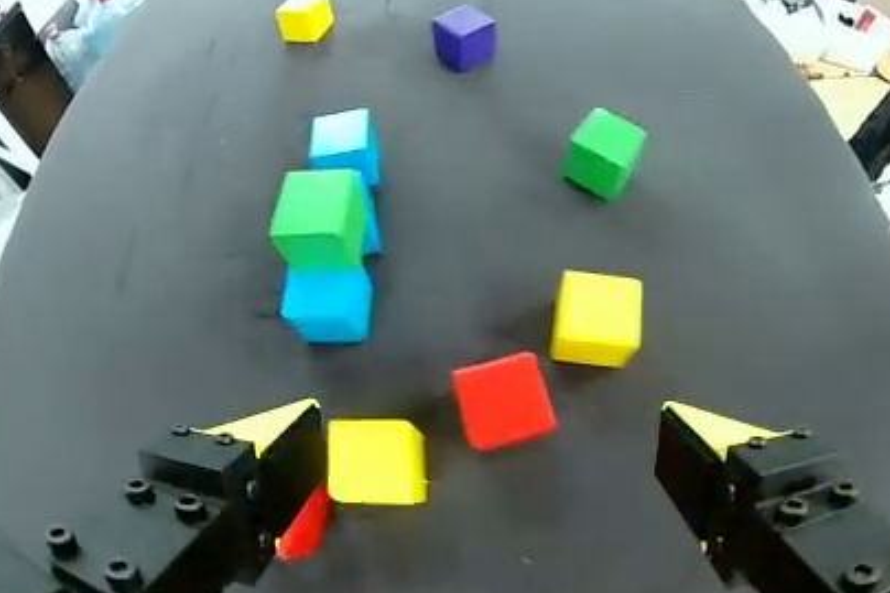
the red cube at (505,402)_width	0.033 metres
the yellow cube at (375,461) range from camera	0.145 metres
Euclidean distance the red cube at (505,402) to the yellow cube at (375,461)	0.051 metres
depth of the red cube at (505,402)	0.159 metres
